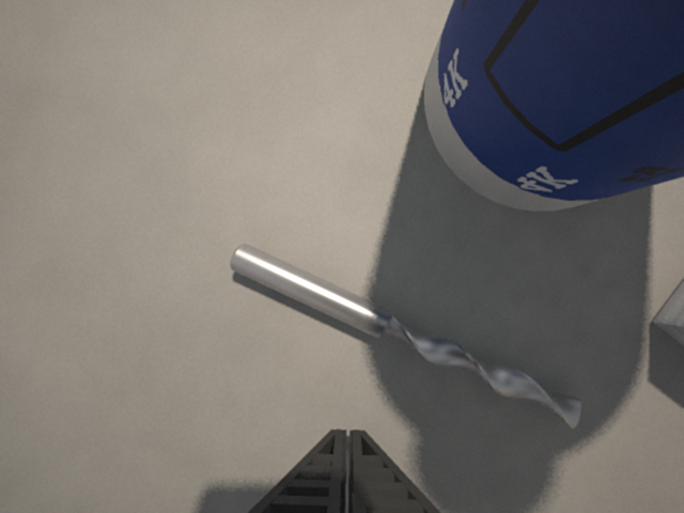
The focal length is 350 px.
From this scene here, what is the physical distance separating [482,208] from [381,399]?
0.196ft

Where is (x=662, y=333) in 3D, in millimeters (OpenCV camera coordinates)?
(88, 21, 95)

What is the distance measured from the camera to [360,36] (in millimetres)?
99

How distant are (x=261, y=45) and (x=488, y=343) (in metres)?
0.11

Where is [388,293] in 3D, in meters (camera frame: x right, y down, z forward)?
(0.013, 0.010, 0.096)

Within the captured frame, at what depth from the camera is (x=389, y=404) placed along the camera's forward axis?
3.74 inches

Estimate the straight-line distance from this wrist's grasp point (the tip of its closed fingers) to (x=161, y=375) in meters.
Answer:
0.06

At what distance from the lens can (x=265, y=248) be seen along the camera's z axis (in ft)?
0.32

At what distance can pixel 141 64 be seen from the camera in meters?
0.10

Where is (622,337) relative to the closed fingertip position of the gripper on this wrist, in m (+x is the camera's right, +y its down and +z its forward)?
(0.076, -0.028, 0.008)

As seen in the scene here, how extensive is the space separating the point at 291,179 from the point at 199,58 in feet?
0.14

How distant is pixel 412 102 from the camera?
98 mm

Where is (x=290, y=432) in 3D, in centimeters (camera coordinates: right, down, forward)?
(-1.4, 4.8, 9.5)

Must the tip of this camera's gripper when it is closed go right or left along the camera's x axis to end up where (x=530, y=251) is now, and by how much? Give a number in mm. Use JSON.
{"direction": "right", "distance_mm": 51}

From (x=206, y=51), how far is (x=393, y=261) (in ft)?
0.26

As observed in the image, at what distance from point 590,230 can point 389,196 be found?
0.186 ft

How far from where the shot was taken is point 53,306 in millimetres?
97

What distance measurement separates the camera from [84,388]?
0.10 metres

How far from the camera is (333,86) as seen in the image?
9.9cm

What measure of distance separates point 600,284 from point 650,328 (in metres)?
0.02

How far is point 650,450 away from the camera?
0.308ft
